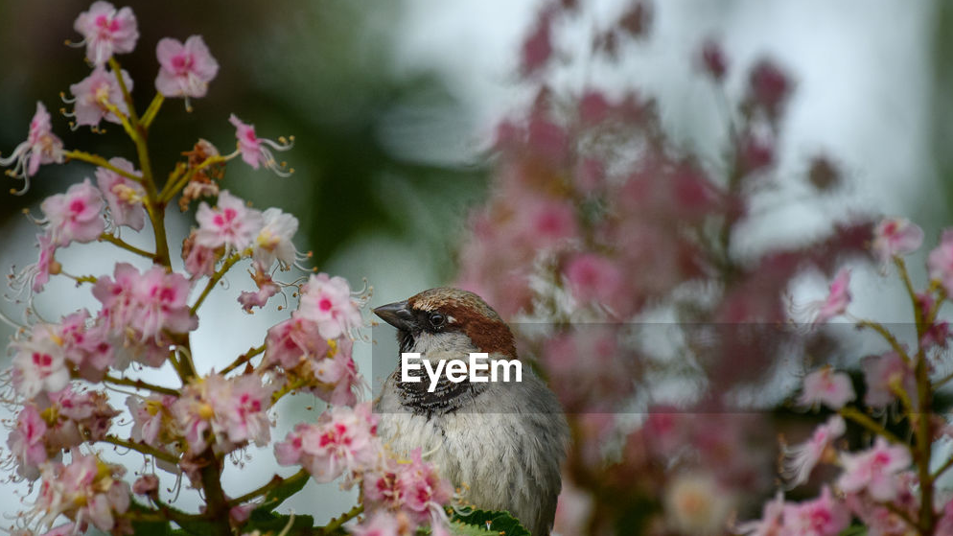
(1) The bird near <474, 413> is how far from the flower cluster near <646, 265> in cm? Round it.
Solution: 9 cm
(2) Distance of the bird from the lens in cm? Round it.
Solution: 63 cm
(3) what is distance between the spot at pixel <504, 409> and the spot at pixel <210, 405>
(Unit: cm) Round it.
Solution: 23 cm
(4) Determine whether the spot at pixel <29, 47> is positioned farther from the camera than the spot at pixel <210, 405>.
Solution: yes
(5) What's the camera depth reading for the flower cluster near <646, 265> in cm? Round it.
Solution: 69 cm
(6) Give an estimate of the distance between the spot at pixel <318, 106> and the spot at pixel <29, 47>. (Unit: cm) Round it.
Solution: 10 cm
